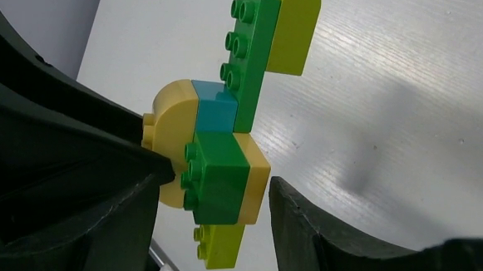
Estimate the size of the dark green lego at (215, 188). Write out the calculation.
Actual size ≈ 4.2 cm
Edge pixels: (215, 132), (215, 224)
Apparent size = 224 − 132 = 92 px
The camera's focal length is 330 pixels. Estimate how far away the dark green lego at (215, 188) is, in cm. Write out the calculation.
Depth = focal length × actual size / apparent size = 330 × 4.2 / 92 = 15.1 cm
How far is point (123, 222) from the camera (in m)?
0.101
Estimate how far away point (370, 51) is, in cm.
29.4
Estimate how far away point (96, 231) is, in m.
0.083
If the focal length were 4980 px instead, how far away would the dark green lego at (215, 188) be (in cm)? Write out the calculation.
Depth = focal length × actual size / apparent size = 4980 × 4.2 / 92 = 227.3 cm
